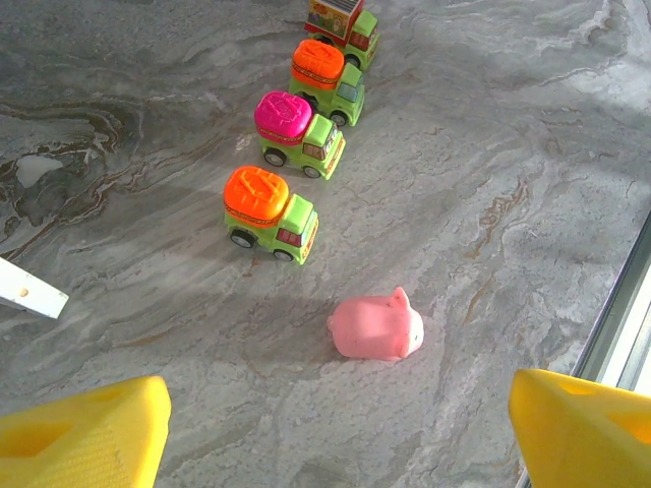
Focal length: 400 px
[request] From the camera, how far is the spot at pixel (561, 317)?
[reply] 23.1 centimetres
[request] Find the distance between the spot at pixel (550, 187) and the camera.
[reply] 26.7 centimetres
[request] So how much further back is the spot at pixel (331, 126) than the spot at pixel (185, 454), then?
[reply] 4.6 centimetres
[request] Is distance camera to the spot at pixel (126, 266) smaller than 31 centimetres? (Y/N)
[reply] Y
[request] What's the camera depth reading for the spot at pixel (355, 179)?
[reply] 24.3 centimetres
